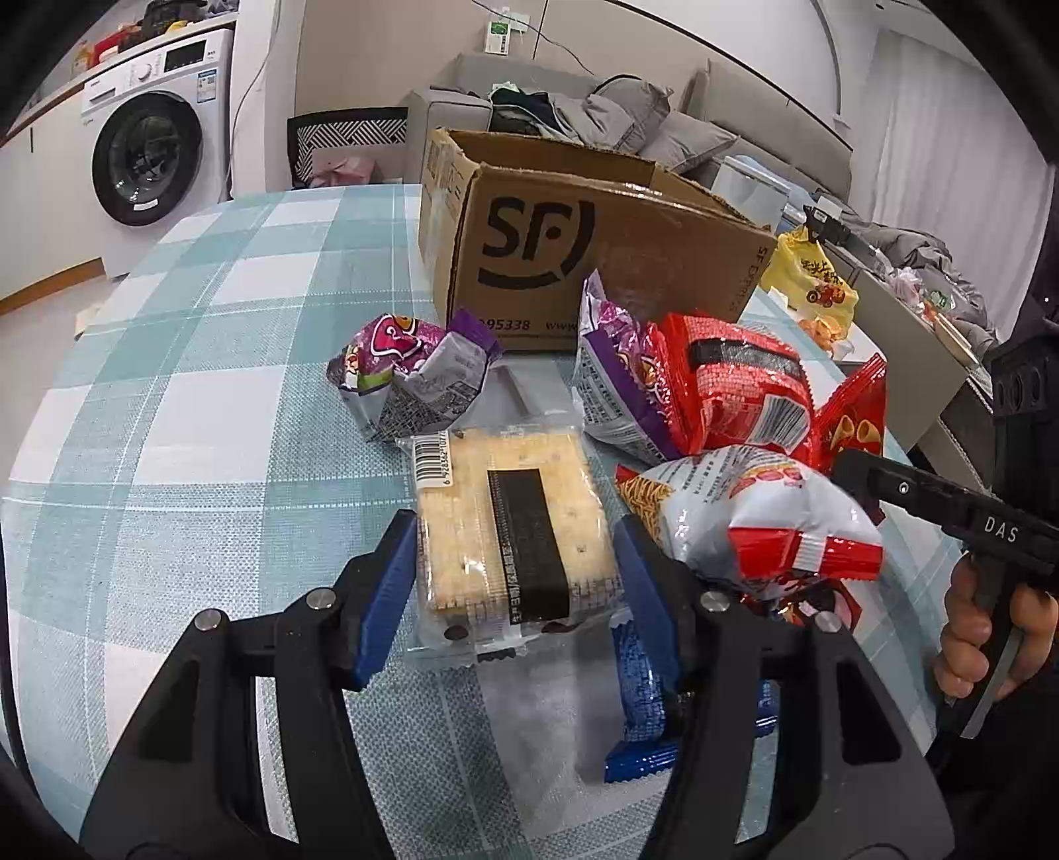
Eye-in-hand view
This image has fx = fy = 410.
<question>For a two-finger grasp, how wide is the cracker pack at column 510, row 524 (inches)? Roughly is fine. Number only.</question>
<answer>2</answer>
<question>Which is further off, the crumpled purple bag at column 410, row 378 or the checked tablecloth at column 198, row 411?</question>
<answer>checked tablecloth</answer>
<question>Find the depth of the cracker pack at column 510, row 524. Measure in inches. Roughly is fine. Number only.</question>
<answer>4</answer>
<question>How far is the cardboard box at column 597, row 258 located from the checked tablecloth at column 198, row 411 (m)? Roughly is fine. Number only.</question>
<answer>0.22</answer>
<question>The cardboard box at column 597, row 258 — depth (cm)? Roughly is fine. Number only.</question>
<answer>19</answer>
